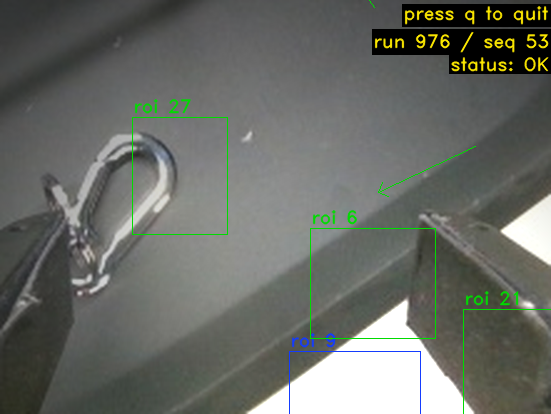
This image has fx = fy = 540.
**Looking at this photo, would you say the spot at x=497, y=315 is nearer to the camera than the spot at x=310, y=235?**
Yes

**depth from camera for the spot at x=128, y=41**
That's 15.6 centimetres.

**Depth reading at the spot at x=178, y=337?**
About 15.1 centimetres from the camera.

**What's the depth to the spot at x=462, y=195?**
The spot at x=462, y=195 sits about 18.5 centimetres away.

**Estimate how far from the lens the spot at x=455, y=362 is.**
The depth is 9.3 centimetres.

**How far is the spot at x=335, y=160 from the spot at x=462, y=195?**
Around 4.4 centimetres.

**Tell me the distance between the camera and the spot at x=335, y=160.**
I'd estimate 17.2 centimetres.

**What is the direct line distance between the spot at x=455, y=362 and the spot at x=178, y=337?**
Best guess: 8.2 centimetres.

